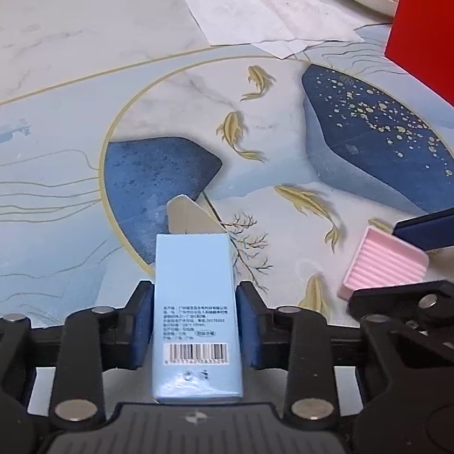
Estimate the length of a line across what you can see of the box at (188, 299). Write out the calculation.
Actual span ≈ 2.9 cm
Edge pixels: (154, 299), (235, 299)
Apparent span = 235 − 154 = 81 px
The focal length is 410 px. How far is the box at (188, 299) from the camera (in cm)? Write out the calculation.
Distance = focal length × actual span ÷ apparent span = 410 × 2.9 ÷ 81 = 14.7 cm
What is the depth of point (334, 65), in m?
0.33
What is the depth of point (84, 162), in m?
0.24
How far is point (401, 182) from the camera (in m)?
0.24
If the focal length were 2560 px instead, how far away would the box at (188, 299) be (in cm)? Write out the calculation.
Distance = focal length × actual span ÷ apparent span = 2560 × 2.9 ÷ 81 = 91.7 cm
